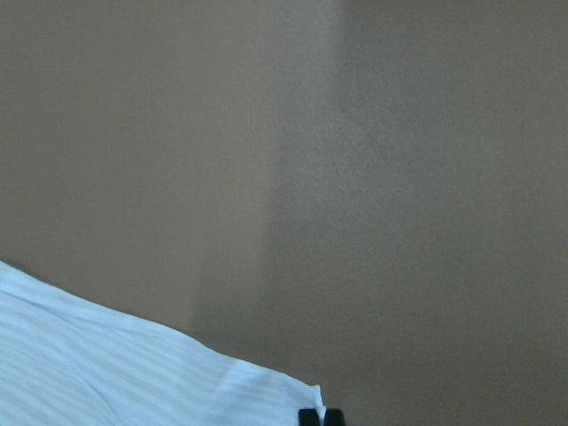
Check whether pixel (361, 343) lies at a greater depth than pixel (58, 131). no
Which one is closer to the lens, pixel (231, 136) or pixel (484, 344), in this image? pixel (484, 344)
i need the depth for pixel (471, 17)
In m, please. 0.227 metres
